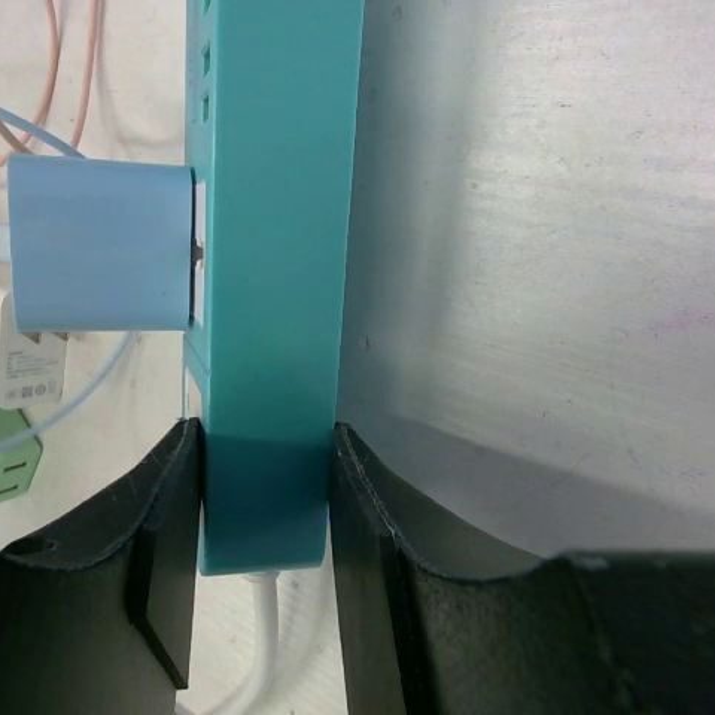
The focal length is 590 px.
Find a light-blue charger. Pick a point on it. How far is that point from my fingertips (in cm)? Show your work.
Where the fingertips would meet: pixel (267, 437), depth: about 14.9 cm
Light-blue charger: pixel (100, 246), depth: about 13.9 cm
Forward = object depth - fingertip depth = 13.9 - 14.9 = -1.0 cm
Right of the fingertips: about -3.9 cm
Down from the fingertips: about -4.6 cm
Straight-line distance = sqrt(forward^2 + right^2 + down^2) = sqrt((-1.0)^2 + (-3.9)^2 + (-4.6)^2) = 6.1 cm
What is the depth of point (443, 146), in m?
0.143
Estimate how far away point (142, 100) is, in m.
0.212
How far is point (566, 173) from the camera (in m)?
0.127
